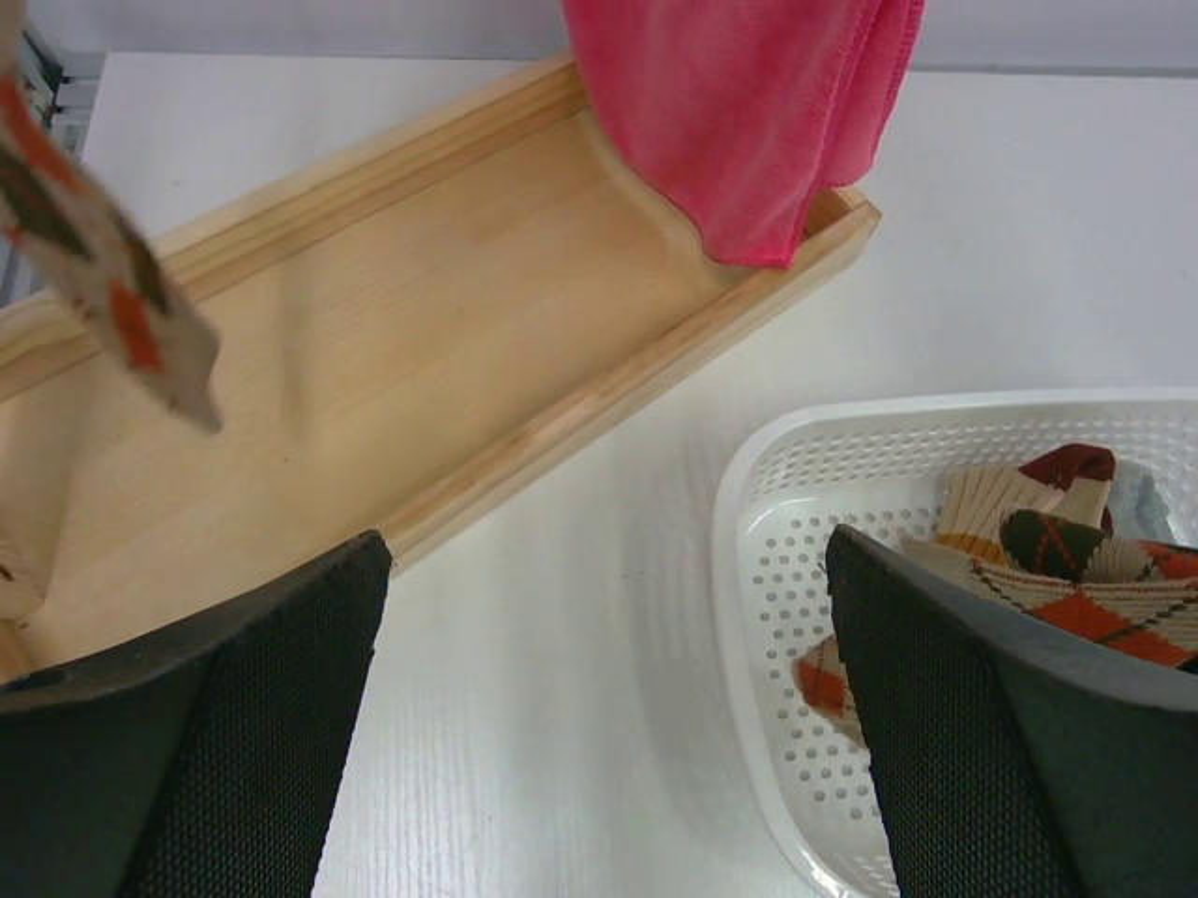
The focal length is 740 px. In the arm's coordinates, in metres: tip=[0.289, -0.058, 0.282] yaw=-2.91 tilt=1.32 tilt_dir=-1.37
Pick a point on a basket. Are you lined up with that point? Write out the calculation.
Basket: at (863, 466)
Going straight down, the gripper lands at: (557, 701)
Gap right in the picture ~ 0.176 m
Gap up in the picture ~ 0.129 m
Picture right, in the arm's axes = (cos(yaw), sin(yaw)) = (cos(-2.91), sin(-2.91)) = (-0.973, -0.230)
Picture up, in the arm's axes = (-sin(yaw), cos(yaw)) = (0.230, -0.973)
Move = gap right * picture right + gap up * picture up = 0.176 * (-0.973, -0.230) + 0.129 * (0.230, -0.973) = (-0.142, -0.166) m
Goal = tip + move = (0.289, -0.058) + (-0.142, -0.166) = (0.147, -0.224) m
Distance to move = sqrt((-0.142)**2 + (-0.166)**2) = 0.218 m
Lined up (within 0.02 m)? 0.218 >= 0.02, so no
